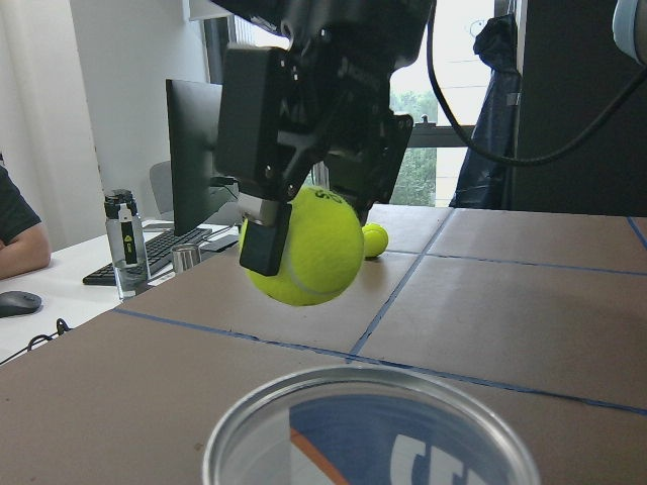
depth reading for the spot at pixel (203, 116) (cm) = 108.7
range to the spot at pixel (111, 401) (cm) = 50.3
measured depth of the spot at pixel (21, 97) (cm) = 218.1
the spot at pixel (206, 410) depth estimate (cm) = 48.2
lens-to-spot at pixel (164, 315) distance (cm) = 70.5
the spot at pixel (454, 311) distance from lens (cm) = 67.2
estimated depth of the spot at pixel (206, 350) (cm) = 60.0
